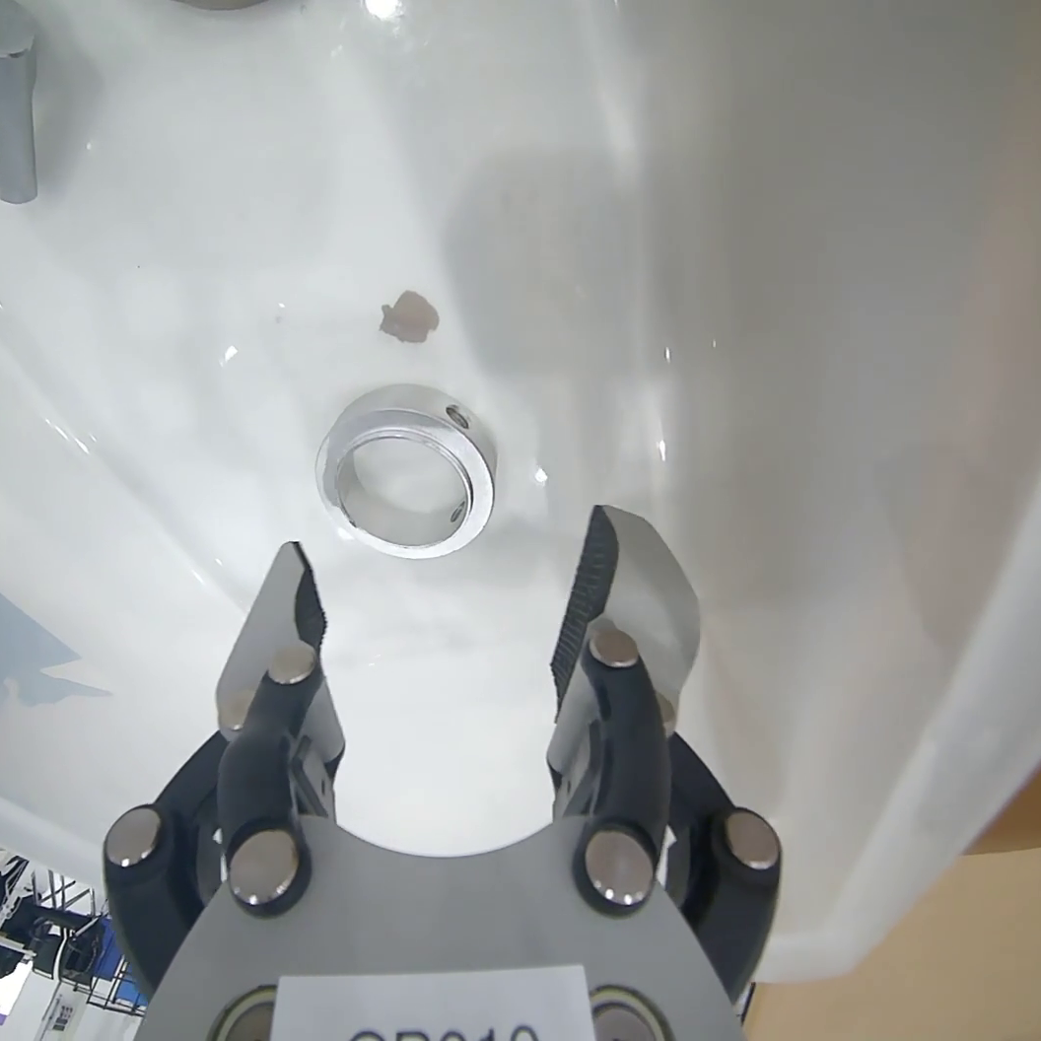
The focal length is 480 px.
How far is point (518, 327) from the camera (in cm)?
11.6
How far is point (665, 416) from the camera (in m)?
0.125
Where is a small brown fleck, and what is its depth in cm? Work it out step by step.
Pixel: (409, 318)
Edges: (391, 335), (426, 300)
Size in the image = √((426 − 391)² + (335 − 300)²) = 49 px
True size ≈ 1.3 cm
Depth = focal length × true size ÷ size in the image = 480 × 1.3 ÷ 49 = 12.7 cm
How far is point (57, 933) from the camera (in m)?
1.898
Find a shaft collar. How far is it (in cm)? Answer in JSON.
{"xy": [410, 409], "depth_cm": 13.1}
